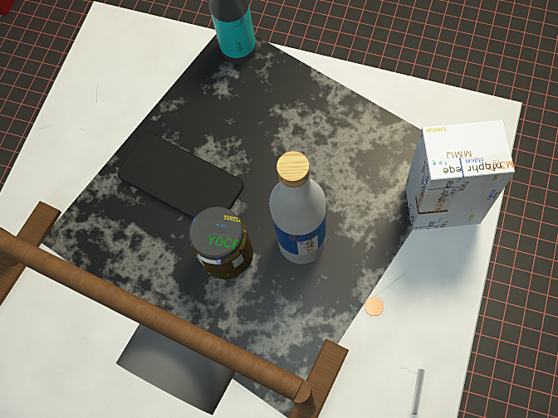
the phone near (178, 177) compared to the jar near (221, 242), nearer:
The jar
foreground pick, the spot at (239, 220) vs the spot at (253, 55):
The spot at (239, 220)
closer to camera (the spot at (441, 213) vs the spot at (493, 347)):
The spot at (441, 213)
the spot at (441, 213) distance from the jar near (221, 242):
0.260 m
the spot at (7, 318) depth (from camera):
0.816 m
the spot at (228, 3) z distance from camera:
0.805 m
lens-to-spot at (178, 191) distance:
0.848 m
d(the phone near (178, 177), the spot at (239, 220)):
0.156 m
